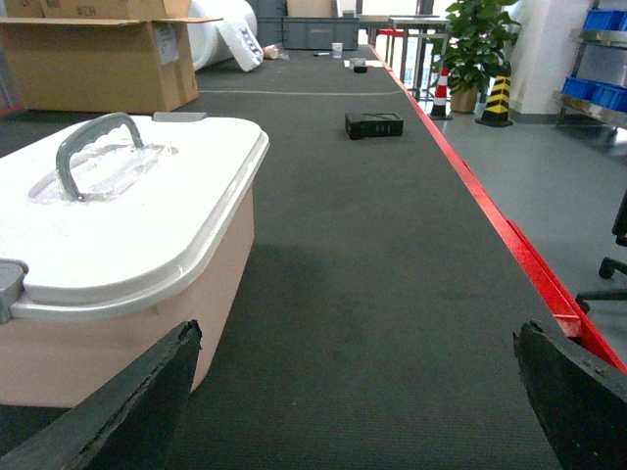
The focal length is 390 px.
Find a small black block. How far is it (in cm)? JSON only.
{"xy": [372, 123], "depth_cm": 97.7}
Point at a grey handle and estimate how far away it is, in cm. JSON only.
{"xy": [87, 134], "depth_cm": 32.5}
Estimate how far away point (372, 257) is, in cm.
52.8
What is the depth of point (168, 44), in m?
1.163
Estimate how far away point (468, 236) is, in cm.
57.8
